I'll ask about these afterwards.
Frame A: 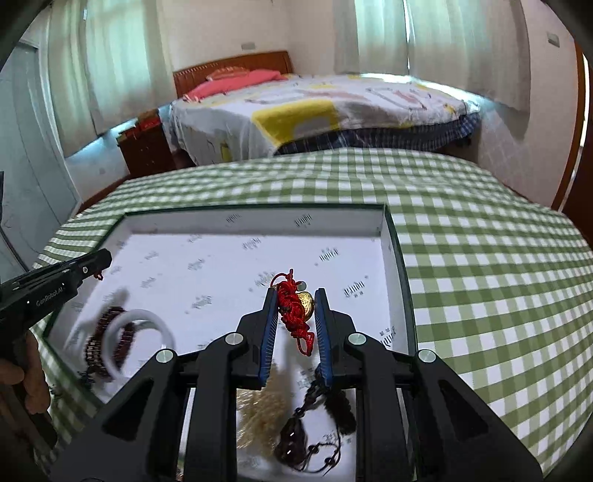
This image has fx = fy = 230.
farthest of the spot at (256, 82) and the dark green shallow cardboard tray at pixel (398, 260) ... the spot at (256, 82)
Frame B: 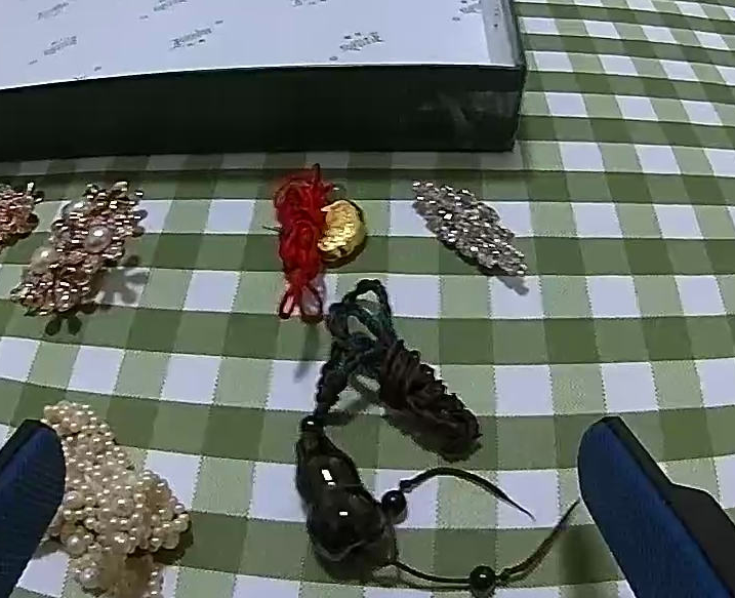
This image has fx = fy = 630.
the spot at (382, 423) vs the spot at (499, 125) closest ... the spot at (382, 423)
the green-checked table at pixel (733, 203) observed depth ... 19 centimeters
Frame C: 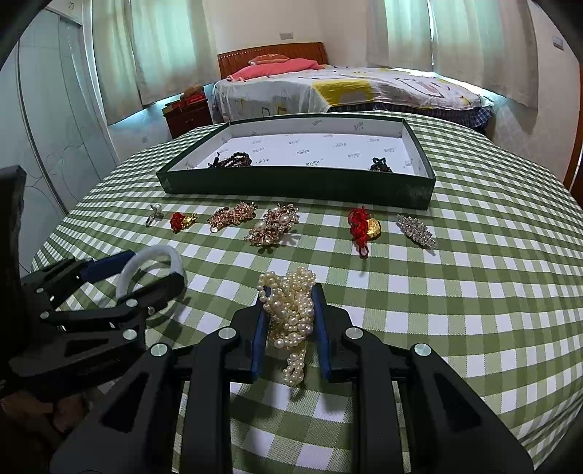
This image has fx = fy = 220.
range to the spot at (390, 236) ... 17 centimeters
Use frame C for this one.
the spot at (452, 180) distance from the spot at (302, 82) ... 58 centimeters
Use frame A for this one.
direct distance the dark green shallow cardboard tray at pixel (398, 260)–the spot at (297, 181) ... 18 centimeters
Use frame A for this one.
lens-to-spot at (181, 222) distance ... 24 centimeters
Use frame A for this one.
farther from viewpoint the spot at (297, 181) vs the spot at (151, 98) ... the spot at (151, 98)
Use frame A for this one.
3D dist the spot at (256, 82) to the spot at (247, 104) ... 151 centimeters
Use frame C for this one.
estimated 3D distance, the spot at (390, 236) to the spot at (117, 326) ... 20 centimeters
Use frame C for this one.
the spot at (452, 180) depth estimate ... 22 centimeters
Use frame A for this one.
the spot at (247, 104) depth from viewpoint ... 56 centimeters
